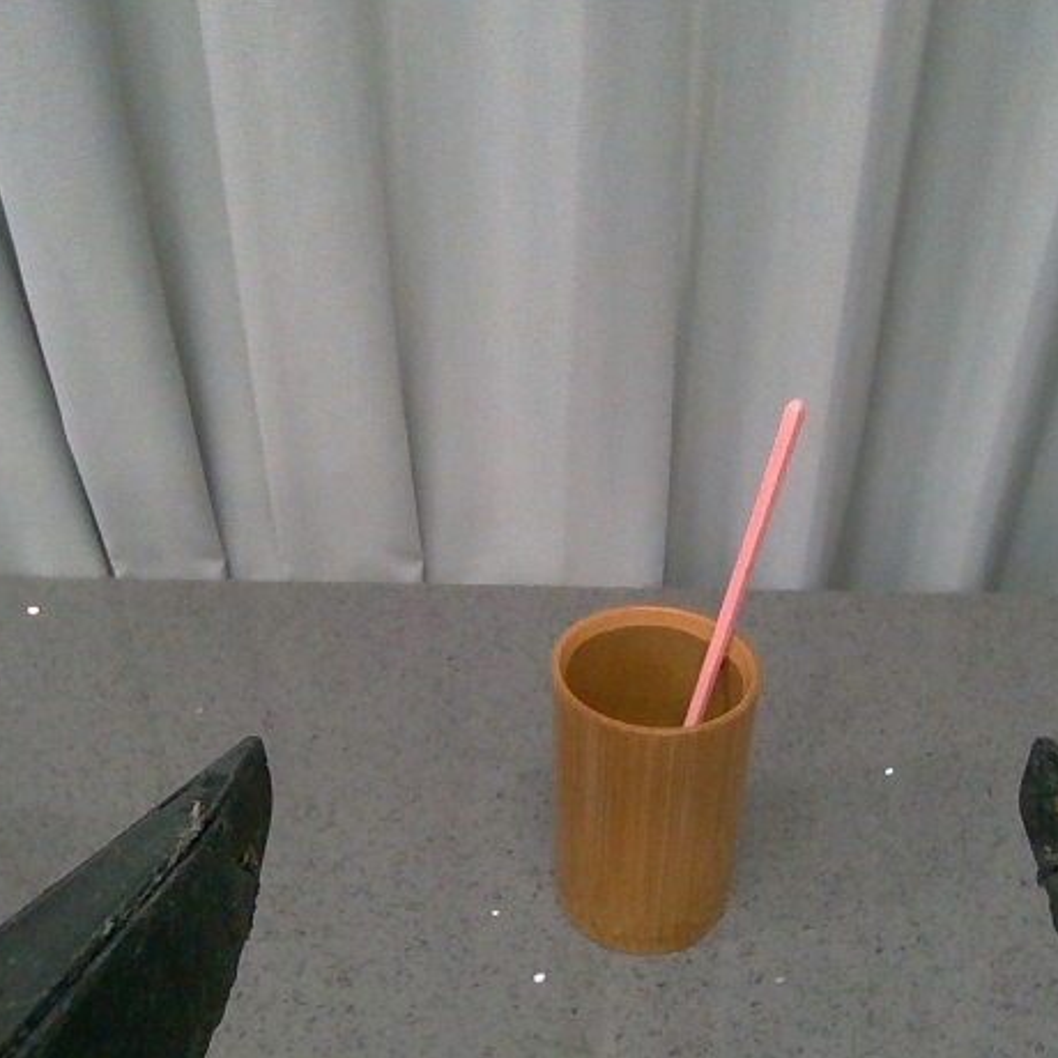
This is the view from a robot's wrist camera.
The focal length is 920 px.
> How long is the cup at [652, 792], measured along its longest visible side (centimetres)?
14.9 centimetres.
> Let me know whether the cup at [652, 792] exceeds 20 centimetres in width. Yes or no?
No.
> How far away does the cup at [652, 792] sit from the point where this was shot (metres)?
0.346 metres.
